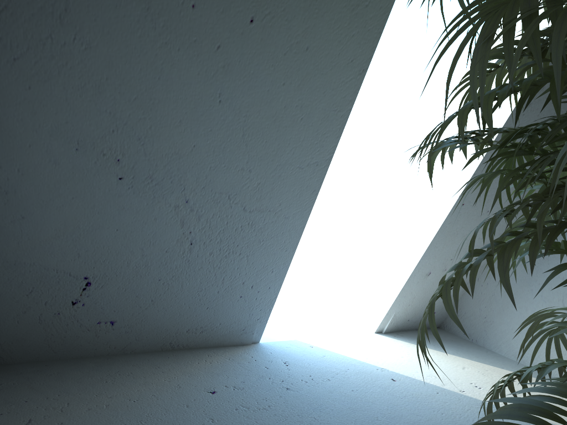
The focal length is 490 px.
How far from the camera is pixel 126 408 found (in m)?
1.67

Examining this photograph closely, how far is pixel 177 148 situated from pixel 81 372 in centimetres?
105

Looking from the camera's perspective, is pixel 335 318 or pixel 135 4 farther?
pixel 335 318

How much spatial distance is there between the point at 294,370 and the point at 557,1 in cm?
188

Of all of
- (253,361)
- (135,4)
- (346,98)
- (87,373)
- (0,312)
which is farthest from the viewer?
(253,361)

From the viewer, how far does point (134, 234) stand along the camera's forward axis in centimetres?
173

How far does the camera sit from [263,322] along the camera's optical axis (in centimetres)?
231

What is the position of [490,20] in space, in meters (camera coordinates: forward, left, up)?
(0.47, -0.20, 0.19)

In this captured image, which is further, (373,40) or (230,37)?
(373,40)

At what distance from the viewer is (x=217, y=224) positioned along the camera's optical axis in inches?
71.4

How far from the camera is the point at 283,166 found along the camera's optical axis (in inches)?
67.5

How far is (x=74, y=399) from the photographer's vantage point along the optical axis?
172 cm

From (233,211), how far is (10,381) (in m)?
1.06

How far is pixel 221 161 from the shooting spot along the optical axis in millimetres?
1625

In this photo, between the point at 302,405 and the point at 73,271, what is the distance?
0.95m

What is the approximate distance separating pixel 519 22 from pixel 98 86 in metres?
1.51

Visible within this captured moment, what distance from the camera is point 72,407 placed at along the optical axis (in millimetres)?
1667

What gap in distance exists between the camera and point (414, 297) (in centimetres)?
254

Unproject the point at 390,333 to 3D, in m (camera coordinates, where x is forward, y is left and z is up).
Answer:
(2.68, -0.59, -0.66)

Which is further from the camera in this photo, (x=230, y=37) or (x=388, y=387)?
(x=388, y=387)

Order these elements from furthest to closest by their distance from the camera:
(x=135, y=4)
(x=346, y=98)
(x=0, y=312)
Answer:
(x=0, y=312) → (x=346, y=98) → (x=135, y=4)

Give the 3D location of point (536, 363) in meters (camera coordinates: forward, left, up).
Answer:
(2.23, -1.15, -0.69)

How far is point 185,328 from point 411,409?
1004 mm
